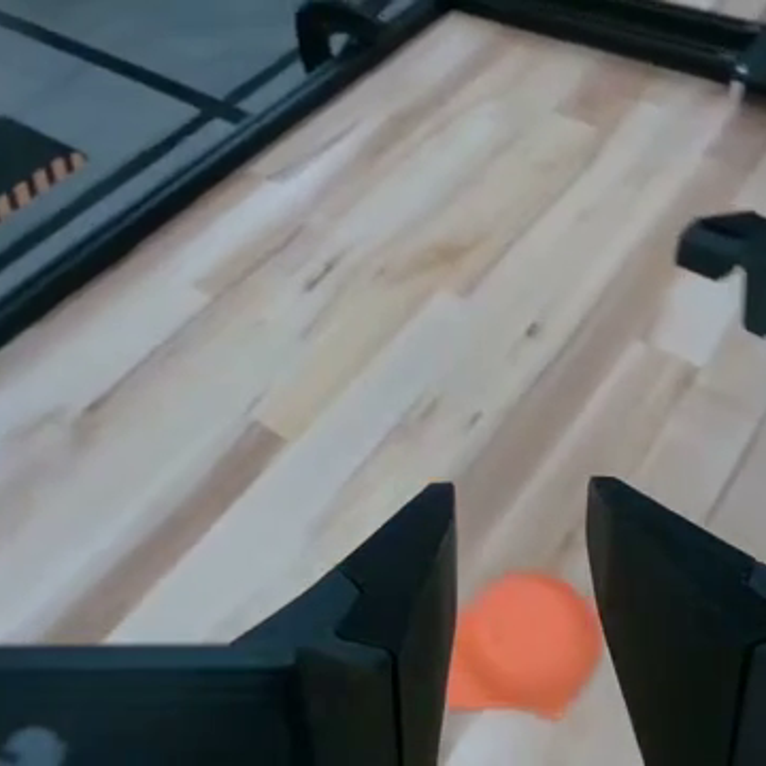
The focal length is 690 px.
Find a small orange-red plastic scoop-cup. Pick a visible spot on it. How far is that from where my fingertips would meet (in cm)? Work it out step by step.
Where the fingertips would meet: at (519, 511), depth ~ 11.0 cm
Small orange-red plastic scoop-cup: at (526, 639), depth ~ 31.5 cm
Ahead = object depth - fingertip depth = 31.5 - 11.0 = 20.5 cm
Right of the fingertips ~ 2.2 cm
Down from the fingertips ~ 9.5 cm
Straight-line distance = sqrt(ahead**2 + right**2 + down**2) = sqrt(20.5**2 + 2.2**2 + 9.5**2) = 22.7 cm
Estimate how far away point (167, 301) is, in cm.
48.8
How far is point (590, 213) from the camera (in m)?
0.505
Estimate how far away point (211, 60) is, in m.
2.430
